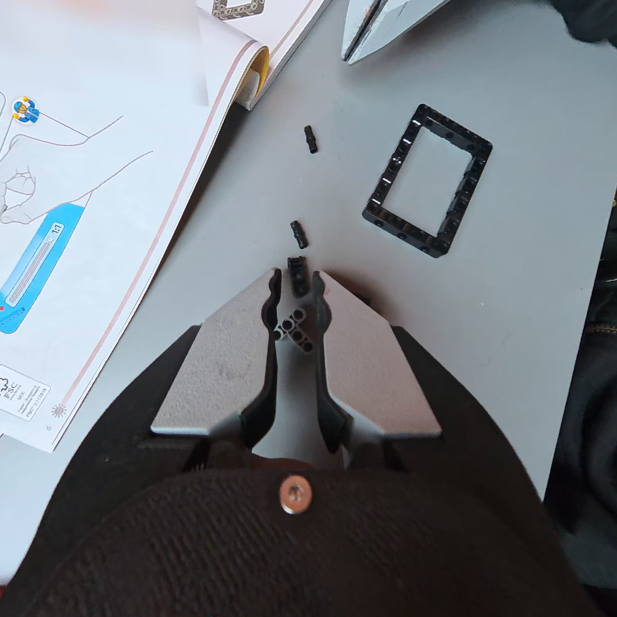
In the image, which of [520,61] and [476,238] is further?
[520,61]

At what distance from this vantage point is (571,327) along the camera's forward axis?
186mm

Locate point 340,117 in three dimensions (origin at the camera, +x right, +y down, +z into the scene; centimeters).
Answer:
(2.0, -12.4, 17.7)

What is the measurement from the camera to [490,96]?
7.82 inches

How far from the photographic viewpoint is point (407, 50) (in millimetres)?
192

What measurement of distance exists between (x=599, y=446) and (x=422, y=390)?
0.592 ft

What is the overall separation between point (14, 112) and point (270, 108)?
128 millimetres

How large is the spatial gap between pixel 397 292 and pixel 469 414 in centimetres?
10.7

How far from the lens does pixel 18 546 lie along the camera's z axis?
124 millimetres

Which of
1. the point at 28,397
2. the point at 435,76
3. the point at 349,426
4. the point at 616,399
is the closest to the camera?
the point at 349,426

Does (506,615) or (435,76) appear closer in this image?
(506,615)

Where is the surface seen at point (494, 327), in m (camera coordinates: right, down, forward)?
(0.114, 0.011, 0.177)

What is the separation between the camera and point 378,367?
0.081 meters

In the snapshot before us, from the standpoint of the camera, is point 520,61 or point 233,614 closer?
point 233,614

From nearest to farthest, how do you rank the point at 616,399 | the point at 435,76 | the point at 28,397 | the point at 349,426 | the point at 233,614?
the point at 233,614 → the point at 349,426 → the point at 28,397 → the point at 616,399 → the point at 435,76

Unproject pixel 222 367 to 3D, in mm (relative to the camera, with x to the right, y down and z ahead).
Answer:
(-25, 17, 79)

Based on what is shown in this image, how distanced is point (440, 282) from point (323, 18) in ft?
0.646

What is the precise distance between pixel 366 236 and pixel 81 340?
0.164 metres

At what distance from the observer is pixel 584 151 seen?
0.676 ft

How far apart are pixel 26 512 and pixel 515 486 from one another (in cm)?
19.0

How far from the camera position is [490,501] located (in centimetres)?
5.5

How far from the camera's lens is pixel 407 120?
185mm

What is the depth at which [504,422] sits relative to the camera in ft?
0.558
